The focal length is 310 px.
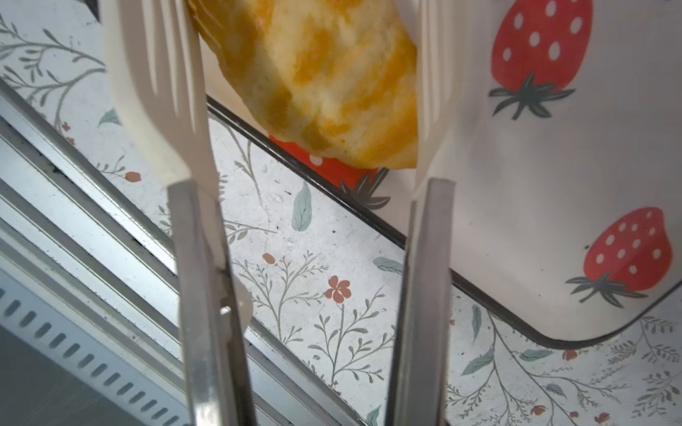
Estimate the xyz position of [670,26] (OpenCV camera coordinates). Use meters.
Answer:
(0.155, -0.082, 0.161)

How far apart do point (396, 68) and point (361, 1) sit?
24 mm

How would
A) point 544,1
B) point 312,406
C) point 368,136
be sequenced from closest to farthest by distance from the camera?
1. point 368,136
2. point 544,1
3. point 312,406

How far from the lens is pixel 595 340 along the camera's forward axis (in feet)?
0.679

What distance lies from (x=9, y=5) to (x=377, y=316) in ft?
0.813

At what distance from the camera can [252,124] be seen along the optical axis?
0.482ft

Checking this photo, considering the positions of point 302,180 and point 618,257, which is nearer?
point 302,180

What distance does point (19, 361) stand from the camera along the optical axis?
7.83 inches

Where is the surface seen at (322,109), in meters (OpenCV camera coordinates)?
(-0.007, -0.036, 0.117)

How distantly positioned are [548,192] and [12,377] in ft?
1.239

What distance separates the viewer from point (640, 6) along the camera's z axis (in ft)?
0.514

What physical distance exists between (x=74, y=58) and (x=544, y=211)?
0.859 ft

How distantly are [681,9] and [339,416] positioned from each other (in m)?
0.301

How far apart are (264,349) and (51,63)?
0.195 meters

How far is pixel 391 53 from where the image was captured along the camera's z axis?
0.117m

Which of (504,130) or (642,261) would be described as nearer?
(504,130)

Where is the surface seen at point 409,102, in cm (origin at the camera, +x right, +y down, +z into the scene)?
(2.7, -4.1, 12.7)

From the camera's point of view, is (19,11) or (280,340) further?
(280,340)

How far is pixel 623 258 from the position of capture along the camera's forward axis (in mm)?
203

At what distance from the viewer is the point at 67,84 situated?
148mm

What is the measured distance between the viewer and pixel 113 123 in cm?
15.6

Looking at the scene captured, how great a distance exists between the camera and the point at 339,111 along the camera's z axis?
11.8 centimetres

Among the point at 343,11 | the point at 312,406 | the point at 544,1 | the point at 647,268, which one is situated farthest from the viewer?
the point at 312,406
